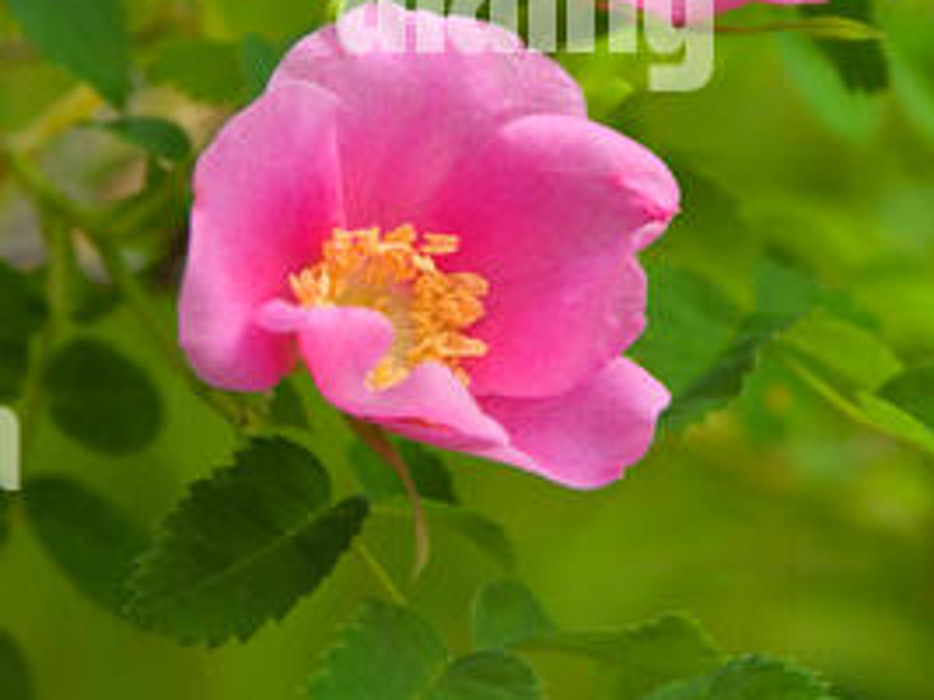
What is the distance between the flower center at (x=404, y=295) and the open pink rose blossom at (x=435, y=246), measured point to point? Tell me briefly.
approx 0.2 inches

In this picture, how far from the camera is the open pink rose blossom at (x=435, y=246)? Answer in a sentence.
It's 13.3 inches away.

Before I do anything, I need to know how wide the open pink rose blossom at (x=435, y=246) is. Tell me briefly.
Around 1.9 inches, I'd say.

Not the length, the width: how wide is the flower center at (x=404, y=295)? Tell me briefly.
Just about 0.7 inches.

